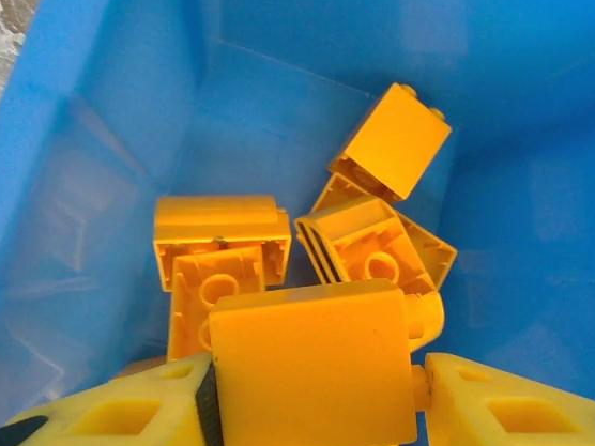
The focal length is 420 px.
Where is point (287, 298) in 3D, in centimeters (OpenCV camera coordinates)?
(-0.2, 1.5, 8.6)

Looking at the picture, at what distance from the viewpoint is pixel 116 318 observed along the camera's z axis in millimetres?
156

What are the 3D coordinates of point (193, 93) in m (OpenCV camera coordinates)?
(-0.042, -0.053, 0.172)

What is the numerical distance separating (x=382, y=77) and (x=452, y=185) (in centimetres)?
6.0

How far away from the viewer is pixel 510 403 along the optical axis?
0.220 feet

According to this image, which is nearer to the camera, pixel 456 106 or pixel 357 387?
pixel 357 387

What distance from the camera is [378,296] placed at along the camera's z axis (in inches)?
3.26

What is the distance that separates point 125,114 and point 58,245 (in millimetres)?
38

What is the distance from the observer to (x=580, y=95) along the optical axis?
0.130 metres

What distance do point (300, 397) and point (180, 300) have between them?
0.248 ft

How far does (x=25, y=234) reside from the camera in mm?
82

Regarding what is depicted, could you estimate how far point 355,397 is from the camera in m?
0.083

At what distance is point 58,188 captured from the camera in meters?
0.088

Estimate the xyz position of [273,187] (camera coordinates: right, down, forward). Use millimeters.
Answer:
(-11, -16, 189)

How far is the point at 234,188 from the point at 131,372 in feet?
0.273

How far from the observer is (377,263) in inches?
5.91

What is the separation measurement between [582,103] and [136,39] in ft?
0.438

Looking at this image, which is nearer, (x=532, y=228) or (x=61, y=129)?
(x=61, y=129)

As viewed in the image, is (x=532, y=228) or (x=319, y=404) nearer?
(x=319, y=404)

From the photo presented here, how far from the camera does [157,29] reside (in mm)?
114

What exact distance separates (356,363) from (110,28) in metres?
0.085

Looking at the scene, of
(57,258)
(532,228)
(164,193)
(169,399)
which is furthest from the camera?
(164,193)

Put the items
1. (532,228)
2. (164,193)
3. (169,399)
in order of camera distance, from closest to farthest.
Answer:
(169,399) < (532,228) < (164,193)
